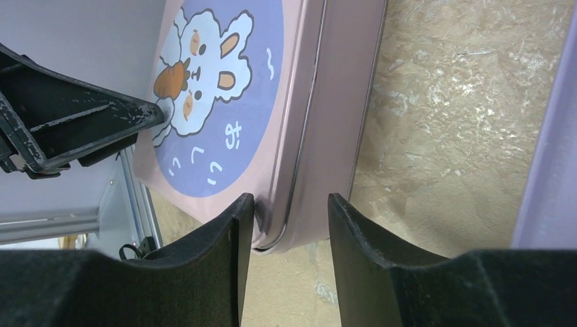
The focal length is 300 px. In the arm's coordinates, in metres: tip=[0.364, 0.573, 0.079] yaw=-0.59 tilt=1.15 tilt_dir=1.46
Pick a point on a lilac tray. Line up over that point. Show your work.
Lilac tray: pixel (546, 228)
Going straight down, the gripper lands at: (290, 198)
Offset right in the picture ≈ 0.094 m
Offset up in the picture ≈ -0.011 m
Picture right, in the arm's axes = (cos(yaw), sin(yaw)) = (cos(-0.59), sin(-0.59)) = (0.831, -0.556)
Picture up, in the arm's axes = (-sin(yaw), cos(yaw)) = (0.556, 0.831)
Move = offset right × picture right + offset up × picture up = 0.094 × (0.831, -0.556) + (-0.011) × (0.556, 0.831) = (0.072, -0.061) m
New position = tip + move = (0.364, 0.573) + (0.072, -0.061) = (0.436, 0.512) m
Distance to move = √(0.072² + (-0.061)²) = 0.094 m
Lined up before moving (within 0.02 m)? 0.094 ≥ 0.02, so no
